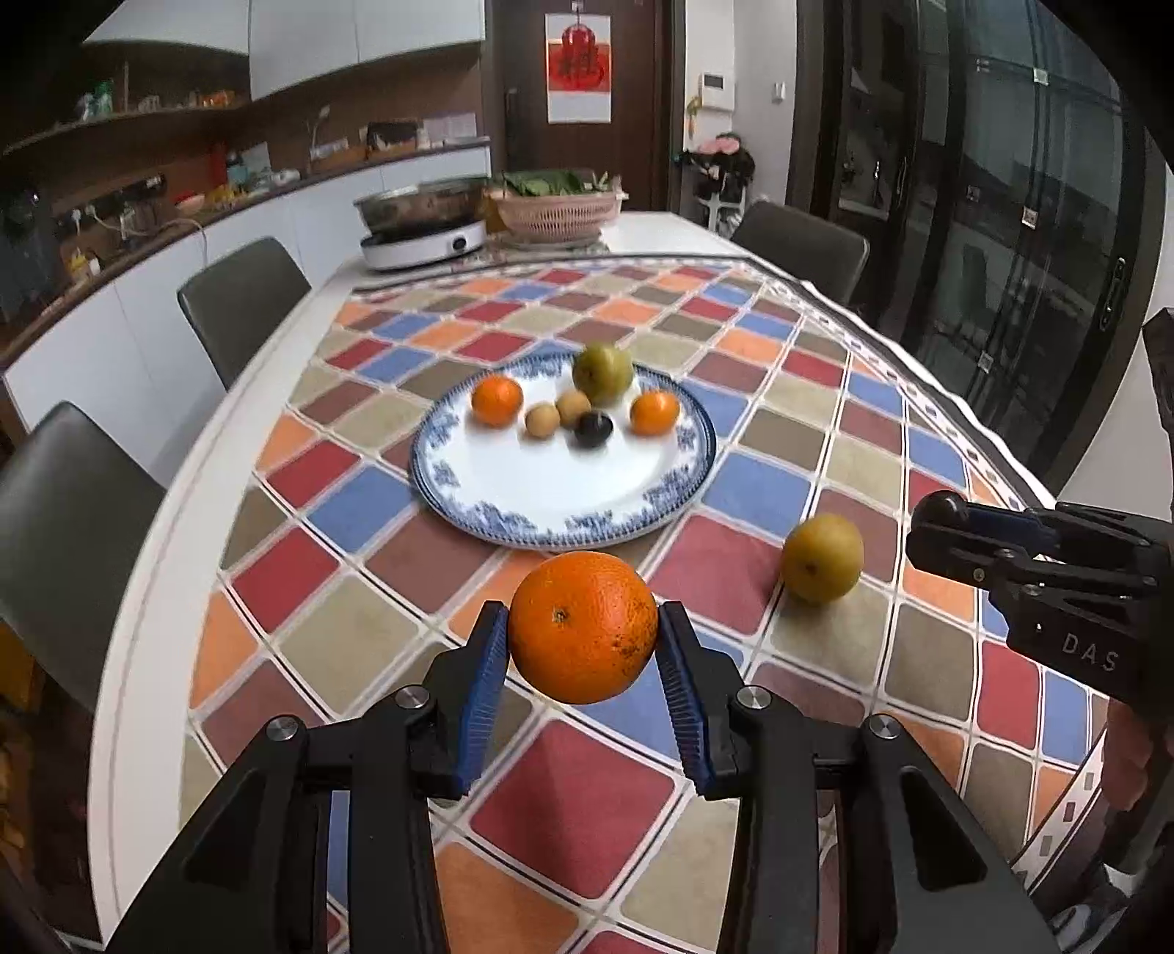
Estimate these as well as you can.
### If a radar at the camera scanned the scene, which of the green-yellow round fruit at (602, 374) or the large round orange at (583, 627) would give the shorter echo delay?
the large round orange

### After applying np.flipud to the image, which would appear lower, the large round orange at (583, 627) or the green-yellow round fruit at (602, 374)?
the green-yellow round fruit

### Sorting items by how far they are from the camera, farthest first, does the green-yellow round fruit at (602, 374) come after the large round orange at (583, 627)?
no

